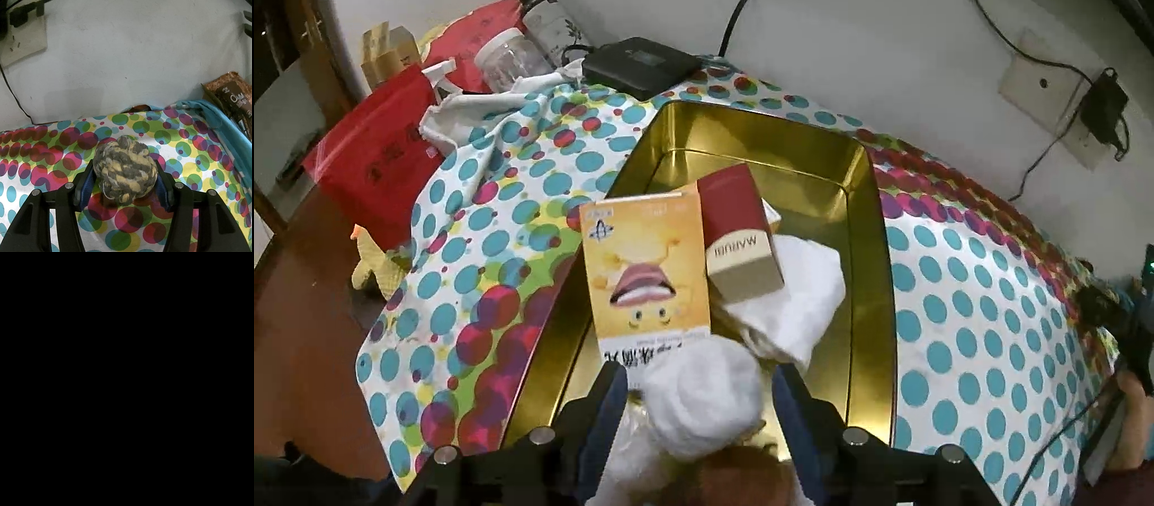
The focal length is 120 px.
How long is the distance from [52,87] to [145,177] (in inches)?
6.10

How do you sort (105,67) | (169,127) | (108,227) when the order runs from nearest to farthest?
(108,227), (105,67), (169,127)

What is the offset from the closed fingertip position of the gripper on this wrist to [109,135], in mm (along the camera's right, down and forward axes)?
(-20, -29, 26)

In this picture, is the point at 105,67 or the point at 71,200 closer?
the point at 71,200

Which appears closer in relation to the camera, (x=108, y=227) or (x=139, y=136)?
(x=108, y=227)

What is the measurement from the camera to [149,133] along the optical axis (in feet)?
0.522

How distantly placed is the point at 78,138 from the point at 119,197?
101 mm

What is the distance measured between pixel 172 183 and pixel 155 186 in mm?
19

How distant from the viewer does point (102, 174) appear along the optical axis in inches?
3.13

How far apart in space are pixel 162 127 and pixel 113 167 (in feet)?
0.363

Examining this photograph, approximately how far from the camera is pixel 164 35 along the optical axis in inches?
4.42

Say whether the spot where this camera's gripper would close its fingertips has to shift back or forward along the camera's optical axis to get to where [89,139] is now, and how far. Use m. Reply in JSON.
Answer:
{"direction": "forward", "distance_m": 0.021}

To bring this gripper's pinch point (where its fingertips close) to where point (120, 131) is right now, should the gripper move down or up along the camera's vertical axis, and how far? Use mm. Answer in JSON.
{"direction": "up", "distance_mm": 35}

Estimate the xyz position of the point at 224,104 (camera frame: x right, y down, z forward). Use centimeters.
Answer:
(15.6, -3.6, 13.9)

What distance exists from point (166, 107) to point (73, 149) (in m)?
0.163

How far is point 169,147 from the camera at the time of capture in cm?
14.4

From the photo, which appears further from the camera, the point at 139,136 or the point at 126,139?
the point at 139,136

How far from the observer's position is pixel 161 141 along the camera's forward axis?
150 mm

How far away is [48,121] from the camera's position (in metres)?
0.171

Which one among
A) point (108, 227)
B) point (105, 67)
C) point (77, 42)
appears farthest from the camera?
point (105, 67)

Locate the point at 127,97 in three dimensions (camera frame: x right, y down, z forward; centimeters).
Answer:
(0.3, -4.2, 17.5)

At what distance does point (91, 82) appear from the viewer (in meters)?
0.145

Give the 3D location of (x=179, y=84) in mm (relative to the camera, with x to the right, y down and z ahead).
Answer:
(87, -68, 172)

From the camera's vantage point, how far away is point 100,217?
87 mm

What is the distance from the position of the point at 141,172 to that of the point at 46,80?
155 mm

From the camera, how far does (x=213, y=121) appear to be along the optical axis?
161 mm

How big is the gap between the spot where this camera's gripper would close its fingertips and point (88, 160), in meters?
0.042
